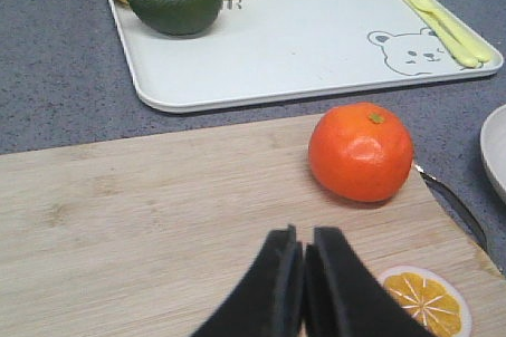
### If you faced the camera, which of your ears, right or left, would be farther from the orange at (361, 150)?
Right.

### Of the two upright gridlines in a rule-of-thirds overlay, which one, left or right, is more distant from the orange at (361, 150)?
Left.

